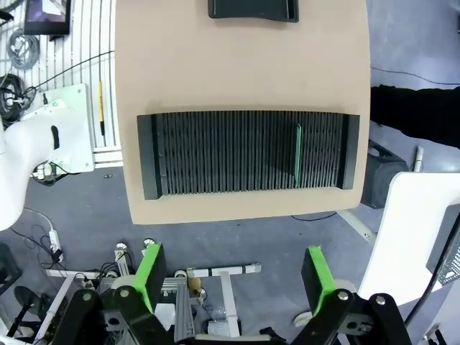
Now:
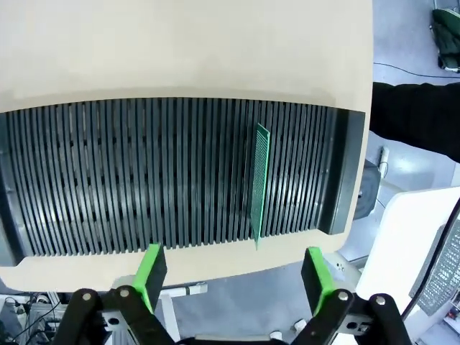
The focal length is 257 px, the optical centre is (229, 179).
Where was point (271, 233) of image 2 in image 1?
[306, 186]
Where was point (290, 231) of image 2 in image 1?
[318, 186]
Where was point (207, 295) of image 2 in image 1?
[260, 274]
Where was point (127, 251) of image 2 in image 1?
[219, 192]
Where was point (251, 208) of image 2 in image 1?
[294, 170]
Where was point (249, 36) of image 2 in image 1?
[289, 74]
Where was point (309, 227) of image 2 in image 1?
[330, 185]
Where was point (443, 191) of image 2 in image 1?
[447, 175]
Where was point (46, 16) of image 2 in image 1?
[174, 60]
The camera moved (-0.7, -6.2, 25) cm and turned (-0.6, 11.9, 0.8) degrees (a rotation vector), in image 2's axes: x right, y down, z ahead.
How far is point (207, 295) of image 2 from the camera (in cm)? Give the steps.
Match in image 1: (260, 274)
Lens distortion: too large to triangulate
Depth by eye: about 153.4 cm
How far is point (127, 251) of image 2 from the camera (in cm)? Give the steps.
Match in image 1: (219, 192)
Lens distortion: too large to triangulate
Depth by eye: about 29.2 cm
